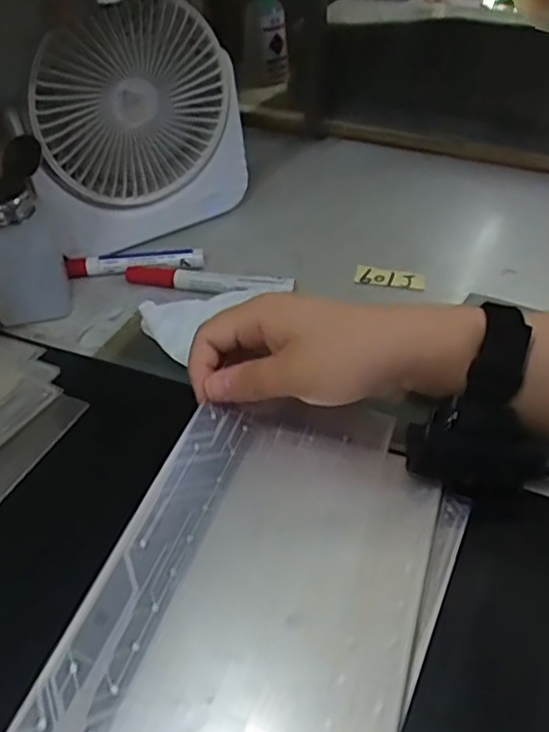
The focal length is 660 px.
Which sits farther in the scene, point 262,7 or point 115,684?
point 262,7

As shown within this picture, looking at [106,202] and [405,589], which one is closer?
[405,589]

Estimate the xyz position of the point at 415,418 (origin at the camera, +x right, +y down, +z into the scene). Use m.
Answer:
(0.090, 0.034, 0.423)

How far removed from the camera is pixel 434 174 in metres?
0.719

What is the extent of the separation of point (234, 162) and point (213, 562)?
0.395 meters

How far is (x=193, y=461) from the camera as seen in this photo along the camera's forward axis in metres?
0.355

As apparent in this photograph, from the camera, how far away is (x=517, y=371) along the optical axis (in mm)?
355

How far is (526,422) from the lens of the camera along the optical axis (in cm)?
36.5

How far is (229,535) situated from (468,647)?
127 millimetres

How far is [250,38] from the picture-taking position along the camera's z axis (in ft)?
2.816

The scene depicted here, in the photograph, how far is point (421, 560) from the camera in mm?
334

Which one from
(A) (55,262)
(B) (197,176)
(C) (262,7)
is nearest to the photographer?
(A) (55,262)

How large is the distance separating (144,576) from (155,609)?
0.053 feet

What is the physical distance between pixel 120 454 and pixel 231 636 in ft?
1.620

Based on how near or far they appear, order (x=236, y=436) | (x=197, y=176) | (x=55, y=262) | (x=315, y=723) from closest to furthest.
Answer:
1. (x=315, y=723)
2. (x=236, y=436)
3. (x=55, y=262)
4. (x=197, y=176)

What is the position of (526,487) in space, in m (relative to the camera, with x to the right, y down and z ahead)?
(0.143, 0.069, 0.378)

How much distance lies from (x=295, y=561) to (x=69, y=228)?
35.7 cm

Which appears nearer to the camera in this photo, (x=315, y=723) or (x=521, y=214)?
(x=315, y=723)

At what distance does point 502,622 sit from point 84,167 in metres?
0.466

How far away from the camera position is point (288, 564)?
0.334m

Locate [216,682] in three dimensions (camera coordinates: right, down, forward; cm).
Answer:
(-2.6, 13.9, 29.4)

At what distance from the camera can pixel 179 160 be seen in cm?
56.9

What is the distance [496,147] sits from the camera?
2.409 feet
